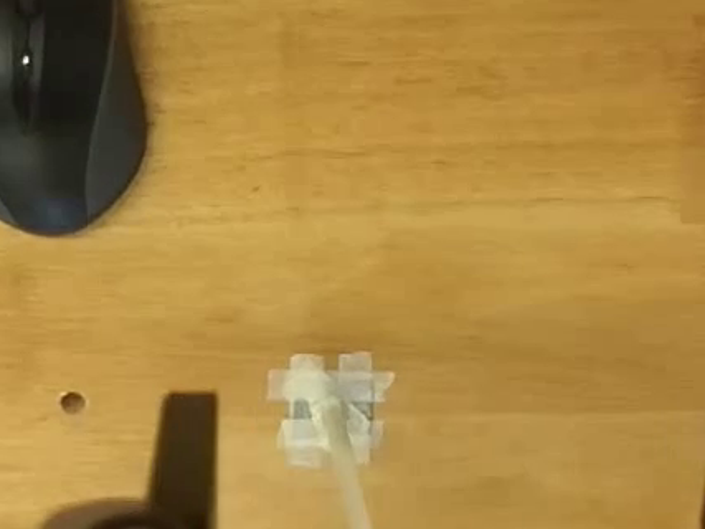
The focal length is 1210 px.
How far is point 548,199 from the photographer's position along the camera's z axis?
45.6 cm

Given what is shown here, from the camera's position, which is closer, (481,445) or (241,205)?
(241,205)

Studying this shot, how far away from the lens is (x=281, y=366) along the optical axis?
1.520ft

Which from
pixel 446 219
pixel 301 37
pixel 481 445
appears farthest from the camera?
pixel 481 445

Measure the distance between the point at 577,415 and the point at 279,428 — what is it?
0.386 ft

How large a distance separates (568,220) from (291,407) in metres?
0.13

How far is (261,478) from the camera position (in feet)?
1.57

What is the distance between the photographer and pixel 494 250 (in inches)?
18.09

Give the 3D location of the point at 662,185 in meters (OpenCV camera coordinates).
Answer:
(0.113, -0.028, 0.460)

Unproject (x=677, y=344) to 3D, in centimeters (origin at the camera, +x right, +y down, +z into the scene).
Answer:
(12.5, 3.2, 48.3)

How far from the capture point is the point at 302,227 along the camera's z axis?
446 millimetres

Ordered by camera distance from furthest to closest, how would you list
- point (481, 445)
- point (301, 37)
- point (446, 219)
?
point (481, 445) > point (446, 219) > point (301, 37)

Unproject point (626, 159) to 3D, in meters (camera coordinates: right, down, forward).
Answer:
(0.098, -0.038, 0.455)

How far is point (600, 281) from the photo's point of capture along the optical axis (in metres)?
0.47

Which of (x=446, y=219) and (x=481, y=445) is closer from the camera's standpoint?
(x=446, y=219)

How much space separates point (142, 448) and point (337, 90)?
15.8 centimetres

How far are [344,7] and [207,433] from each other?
297mm

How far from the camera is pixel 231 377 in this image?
46.2 centimetres

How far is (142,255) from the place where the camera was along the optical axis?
44.1 cm

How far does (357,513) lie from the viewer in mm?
400

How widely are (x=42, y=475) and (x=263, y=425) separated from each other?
8.9cm

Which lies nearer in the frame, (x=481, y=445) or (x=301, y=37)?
(x=301, y=37)

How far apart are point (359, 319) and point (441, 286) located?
0.03m
